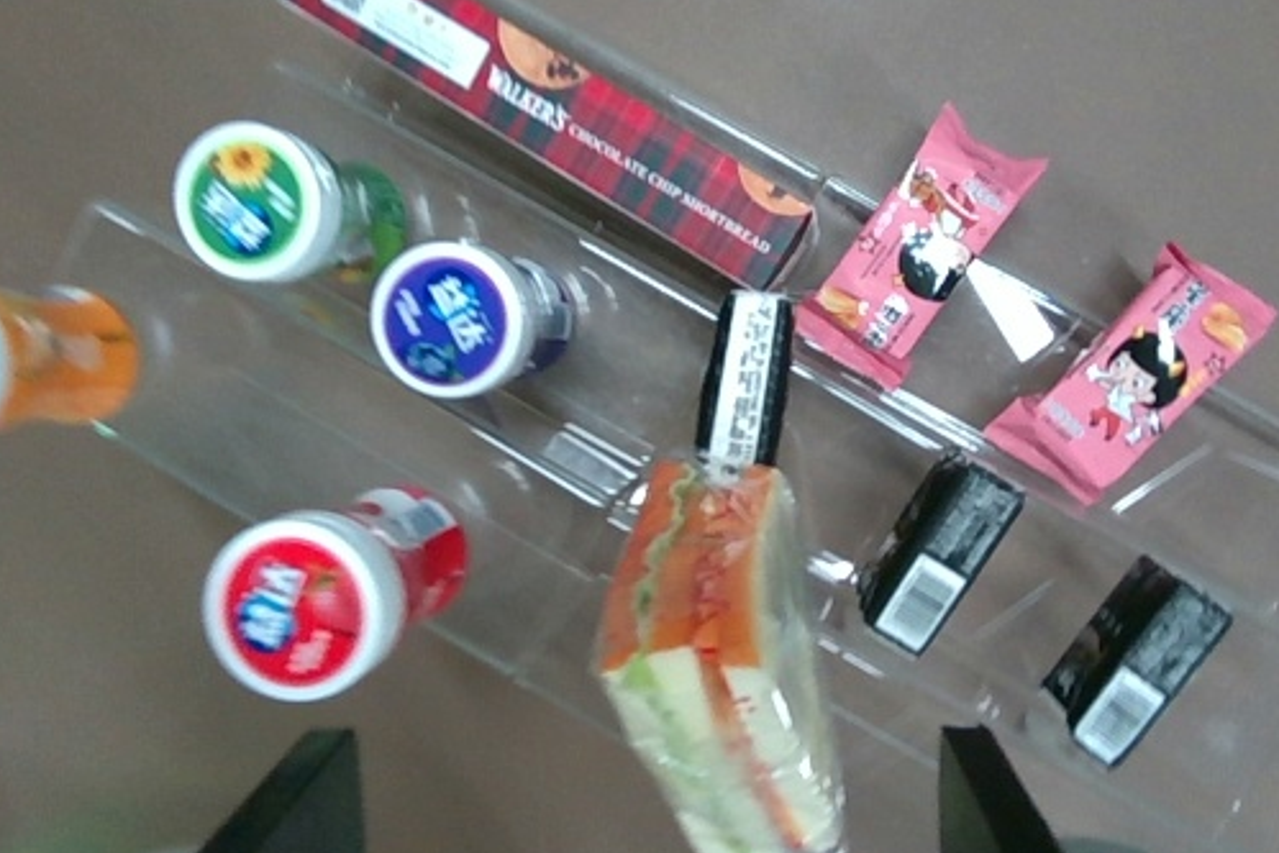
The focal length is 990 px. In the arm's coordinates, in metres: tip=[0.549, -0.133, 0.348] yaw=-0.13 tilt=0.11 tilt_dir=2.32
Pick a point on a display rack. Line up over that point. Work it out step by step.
Display rack: pixel (267, 408)
Going straight down, the gripper lands at: (735, 544)
Offset right in the picture: about -0.266 m
Offset up in the picture: about 0.032 m
Picture right, in the arm's axes = (cos(yaw), sin(yaw)) = (cos(-0.13), sin(-0.13)) = (0.992, -0.130)
Picture up, in the arm's axes = (-sin(yaw), cos(yaw)) = (0.130, 0.992)
Move = offset right * picture right + offset up * picture up = -0.266 * (0.992, -0.130) + 0.032 * (0.130, 0.992) = (-0.260, 0.066) m
Target = tip + move = (0.549, -0.133) + (-0.260, 0.066) = (0.289, -0.067) m
Distance to move = sqrt((-0.260)^2 + 0.066^2) = 0.268 m
Lined up to begin with (within 0.02 m)? 0.268 >= 0.02, so no
